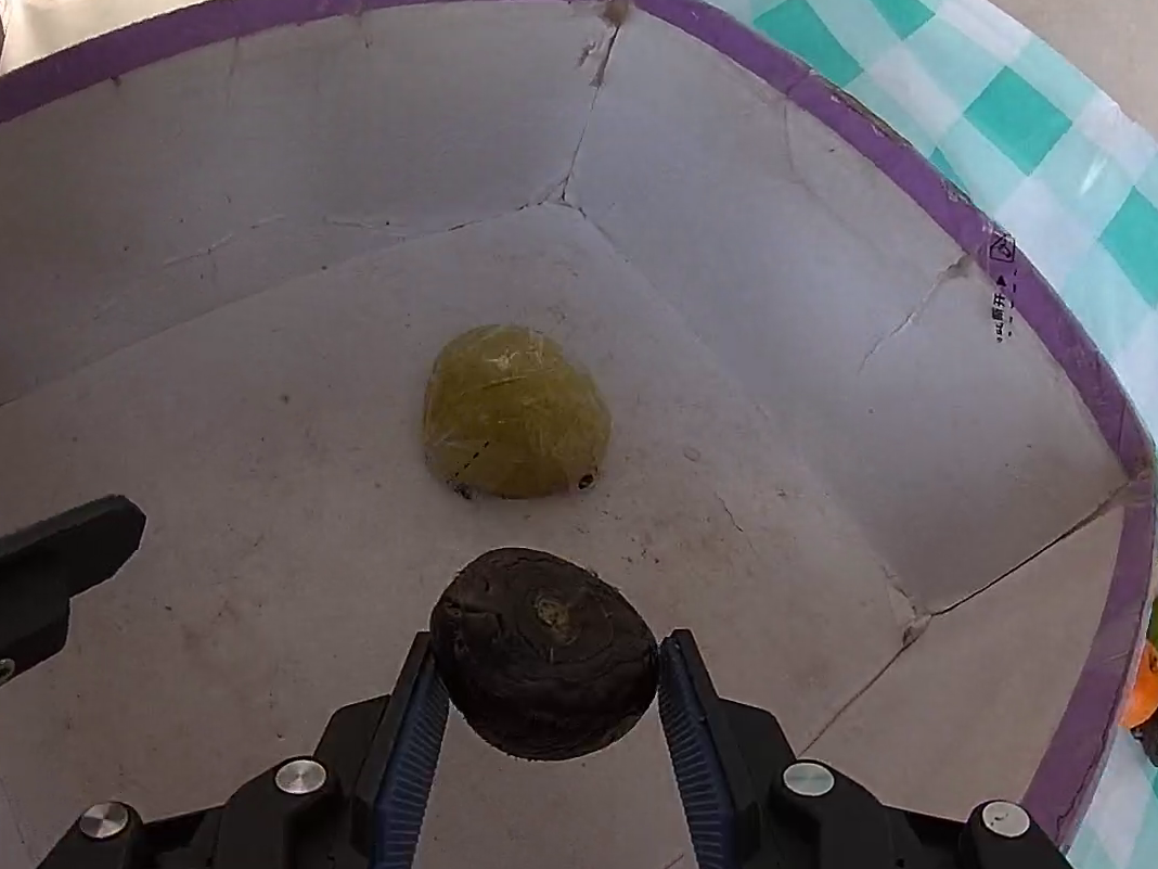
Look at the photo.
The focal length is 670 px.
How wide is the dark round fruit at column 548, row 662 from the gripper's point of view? 4.1 centimetres
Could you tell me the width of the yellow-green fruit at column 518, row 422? 5.9 centimetres
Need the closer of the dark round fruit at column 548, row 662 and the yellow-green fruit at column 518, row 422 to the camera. the dark round fruit
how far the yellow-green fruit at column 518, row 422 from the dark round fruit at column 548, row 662 10.2 centimetres
